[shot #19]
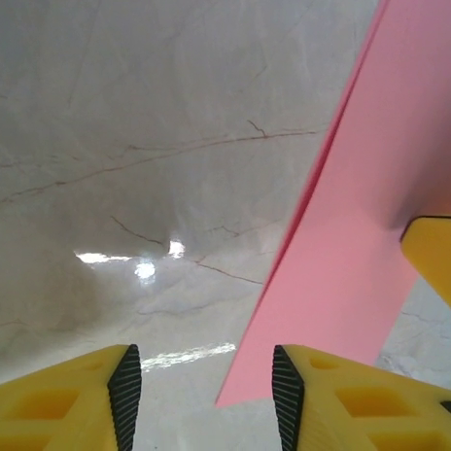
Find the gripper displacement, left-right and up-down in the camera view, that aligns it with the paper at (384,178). 6.5 centimetres to the right, 2.5 centimetres up.
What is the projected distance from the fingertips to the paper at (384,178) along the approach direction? 6.2 centimetres.
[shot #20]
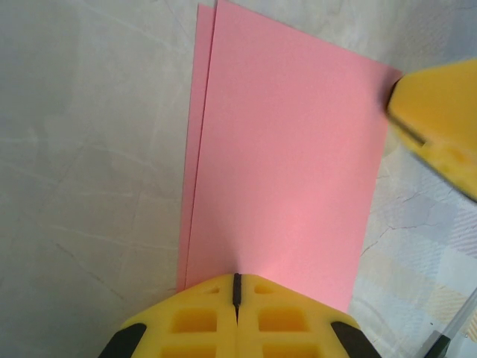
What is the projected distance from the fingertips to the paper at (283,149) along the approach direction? 1.7 centimetres.
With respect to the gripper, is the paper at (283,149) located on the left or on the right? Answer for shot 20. Right.
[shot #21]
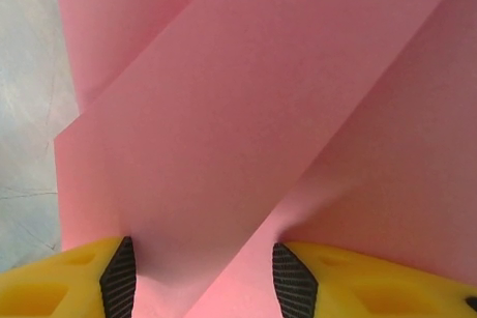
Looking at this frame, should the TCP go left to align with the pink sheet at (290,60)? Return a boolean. False
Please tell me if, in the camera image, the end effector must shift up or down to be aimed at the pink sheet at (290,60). Up.
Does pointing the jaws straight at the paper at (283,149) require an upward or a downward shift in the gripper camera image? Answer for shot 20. Up.
